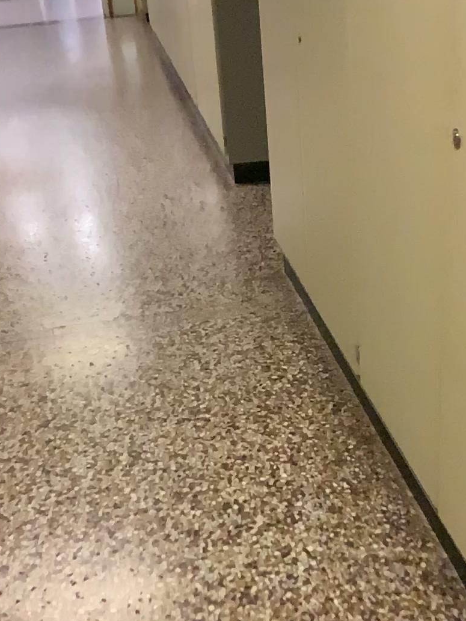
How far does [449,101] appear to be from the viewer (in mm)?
1676

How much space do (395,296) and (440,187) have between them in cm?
42

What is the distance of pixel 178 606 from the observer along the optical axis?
205cm

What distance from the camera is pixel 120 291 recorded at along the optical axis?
383 centimetres

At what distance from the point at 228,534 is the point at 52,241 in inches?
97.7

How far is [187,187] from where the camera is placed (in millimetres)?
4974

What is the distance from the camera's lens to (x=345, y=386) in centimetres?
288

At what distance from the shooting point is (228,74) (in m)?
3.81

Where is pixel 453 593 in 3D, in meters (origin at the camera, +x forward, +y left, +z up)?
(2.00, -0.47, -0.60)

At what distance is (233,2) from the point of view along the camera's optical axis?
363cm

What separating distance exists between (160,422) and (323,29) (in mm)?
1167

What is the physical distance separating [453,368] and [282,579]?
648mm

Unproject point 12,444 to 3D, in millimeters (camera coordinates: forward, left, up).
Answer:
(2777, 644, -390)

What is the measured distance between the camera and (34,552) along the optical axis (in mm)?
2277

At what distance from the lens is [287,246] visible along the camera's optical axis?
319 centimetres

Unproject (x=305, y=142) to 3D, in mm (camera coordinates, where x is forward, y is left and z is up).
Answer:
(2807, -207, 478)
